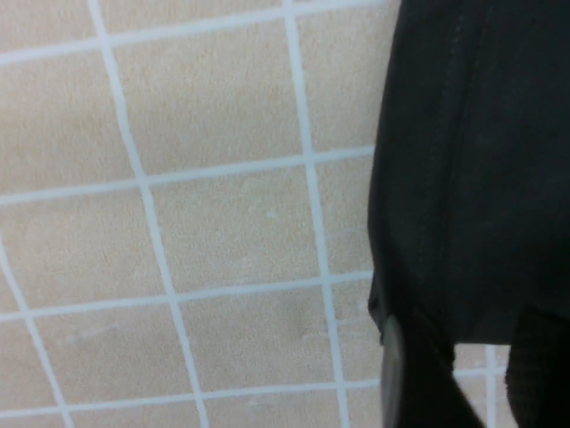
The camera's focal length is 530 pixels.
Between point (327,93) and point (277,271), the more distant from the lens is point (277,271).
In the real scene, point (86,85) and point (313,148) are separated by 64 millimetres, point to point.
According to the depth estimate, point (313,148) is 152 millimetres from the camera.
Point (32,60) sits 142 millimetres from the camera.
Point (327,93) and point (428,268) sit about 60 millimetres from each other.
